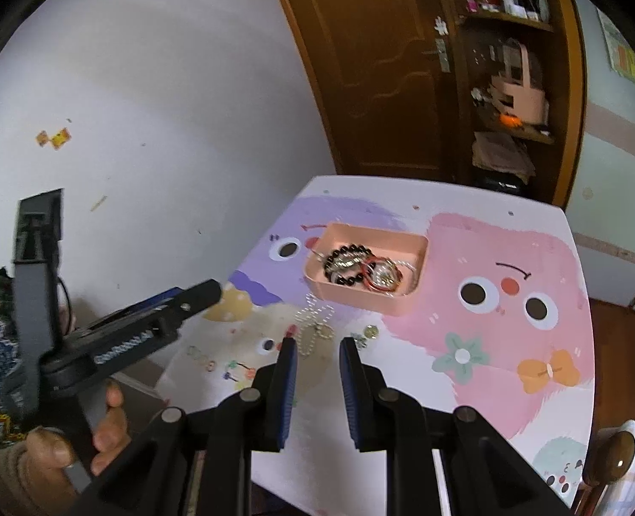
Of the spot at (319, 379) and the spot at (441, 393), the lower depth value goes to the spot at (441, 393).
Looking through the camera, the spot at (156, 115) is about 65.6 cm away.
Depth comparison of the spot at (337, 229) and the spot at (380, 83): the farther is the spot at (380, 83).
